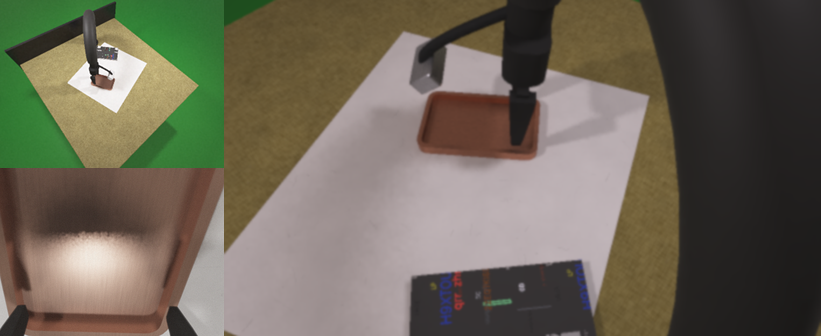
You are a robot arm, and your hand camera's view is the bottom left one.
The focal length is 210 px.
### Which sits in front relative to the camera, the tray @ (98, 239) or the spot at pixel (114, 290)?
tray @ (98, 239)

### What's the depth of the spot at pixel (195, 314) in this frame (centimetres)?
17.2

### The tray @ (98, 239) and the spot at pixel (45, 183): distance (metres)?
0.042

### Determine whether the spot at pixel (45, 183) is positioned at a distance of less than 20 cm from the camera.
yes

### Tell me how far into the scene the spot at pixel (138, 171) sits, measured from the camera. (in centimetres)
10.6

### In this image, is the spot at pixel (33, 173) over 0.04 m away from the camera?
yes

